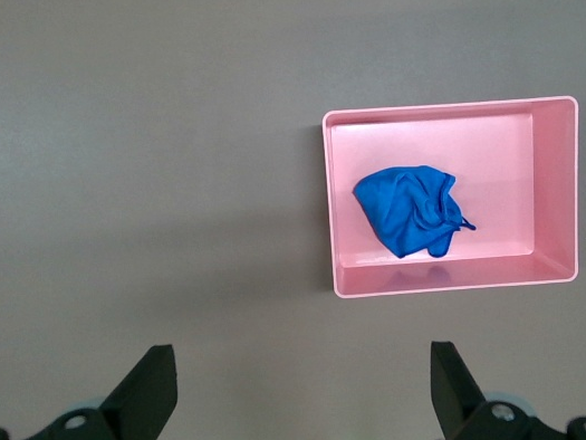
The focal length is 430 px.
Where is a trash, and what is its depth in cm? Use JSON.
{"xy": [410, 212], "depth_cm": 61.7}
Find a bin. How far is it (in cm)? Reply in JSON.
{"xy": [556, 193], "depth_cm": 59.5}
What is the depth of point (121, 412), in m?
0.12
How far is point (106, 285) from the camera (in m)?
0.67
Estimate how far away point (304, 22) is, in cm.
61.5
